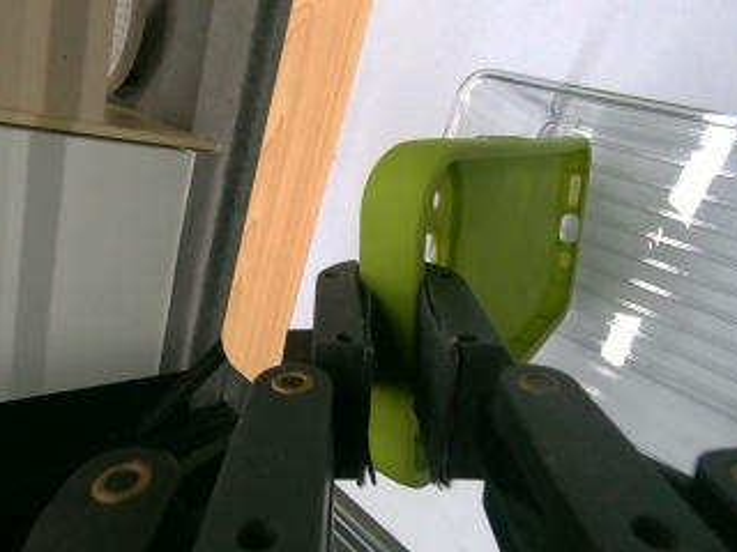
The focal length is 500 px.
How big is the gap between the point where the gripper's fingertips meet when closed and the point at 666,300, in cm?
15.8

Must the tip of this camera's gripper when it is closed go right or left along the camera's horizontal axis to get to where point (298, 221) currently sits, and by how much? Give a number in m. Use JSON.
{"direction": "left", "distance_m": 0.054}

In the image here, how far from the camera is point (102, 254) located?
1.256 m

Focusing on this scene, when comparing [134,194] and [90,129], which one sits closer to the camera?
[90,129]

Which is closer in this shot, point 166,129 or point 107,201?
point 107,201

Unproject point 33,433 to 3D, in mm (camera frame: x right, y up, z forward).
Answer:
(-702, -331, 995)

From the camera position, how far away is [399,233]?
9.3 cm

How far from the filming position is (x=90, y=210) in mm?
1188

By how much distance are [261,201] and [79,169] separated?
96.9 cm

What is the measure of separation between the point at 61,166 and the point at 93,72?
0.231 meters

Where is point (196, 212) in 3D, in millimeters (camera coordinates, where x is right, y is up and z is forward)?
(-498, 183, 1416)

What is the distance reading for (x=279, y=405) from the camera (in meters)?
0.066

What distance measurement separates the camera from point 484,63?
257 millimetres

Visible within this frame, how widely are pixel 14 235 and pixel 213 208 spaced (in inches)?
20.14

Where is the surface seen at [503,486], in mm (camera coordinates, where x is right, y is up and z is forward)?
(19, -30, 72)

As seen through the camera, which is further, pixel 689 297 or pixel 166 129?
pixel 166 129

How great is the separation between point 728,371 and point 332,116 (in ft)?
0.850

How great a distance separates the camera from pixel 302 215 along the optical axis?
0.362m

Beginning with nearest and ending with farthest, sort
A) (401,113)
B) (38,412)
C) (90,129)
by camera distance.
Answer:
(401,113) → (38,412) → (90,129)

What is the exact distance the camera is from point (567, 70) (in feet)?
0.766

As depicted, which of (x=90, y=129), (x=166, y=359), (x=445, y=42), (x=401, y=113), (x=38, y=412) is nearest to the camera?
(x=445, y=42)

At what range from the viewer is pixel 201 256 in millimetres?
1474

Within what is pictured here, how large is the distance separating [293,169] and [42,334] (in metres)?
1.169

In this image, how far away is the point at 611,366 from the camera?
9.09 inches

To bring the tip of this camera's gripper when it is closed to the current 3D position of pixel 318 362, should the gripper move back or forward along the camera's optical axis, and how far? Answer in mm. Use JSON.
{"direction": "back", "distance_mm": 36}

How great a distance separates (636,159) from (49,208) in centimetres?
124.7

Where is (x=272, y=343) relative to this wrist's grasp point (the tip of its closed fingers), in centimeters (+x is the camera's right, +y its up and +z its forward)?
(-7.8, -4.7, 27.9)
